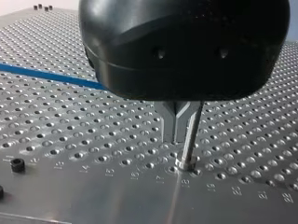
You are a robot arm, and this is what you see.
At what distance from the camera does the point at <116, 167> appear? Answer: ~8.9 inches
Say how far the point at <269, 168> is from the thin post @ <190, 140>. Answer: ~3.2 inches
distance camera the thin post @ <190, 140> Answer: ~8.9 inches
Which is closer: the point at <269, 168>, the point at <76, 22>? Answer: The point at <269, 168>
Looking at this photo, would you say the point at <65, 114> is nearer to the camera than the point at <18, 214>? (yes/no) Answer: No
Let me know the depth of the point at <244, 102>. Answer: ~14.7 inches
What's the length of the vector from the point at <18, 214> to the point at <76, 22>? Answer: ~22.7 inches
3.9 inches: is the point at <163, 190> farther than that from the camera? (yes/no) Answer: Yes
